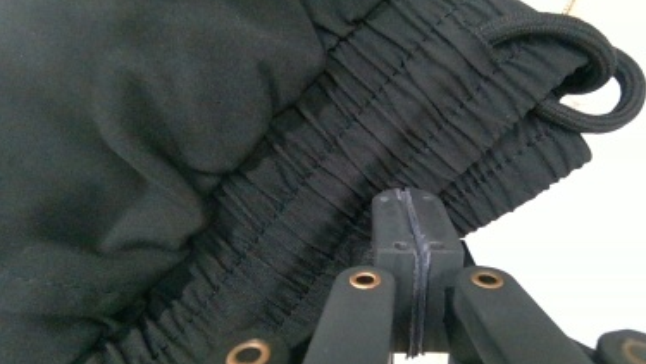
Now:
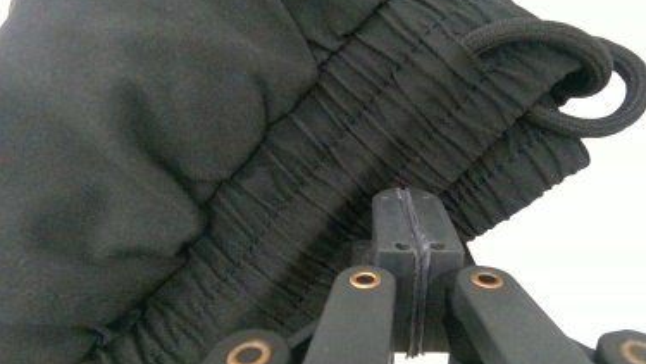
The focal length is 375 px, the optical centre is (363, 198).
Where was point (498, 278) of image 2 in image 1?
on the gripper
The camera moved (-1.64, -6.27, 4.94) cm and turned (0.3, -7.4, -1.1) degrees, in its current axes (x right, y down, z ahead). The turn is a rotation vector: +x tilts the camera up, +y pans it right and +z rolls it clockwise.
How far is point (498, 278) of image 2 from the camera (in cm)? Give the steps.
In image 1: it moves with the camera, so can't triangulate
Depth ≈ 7.3 cm
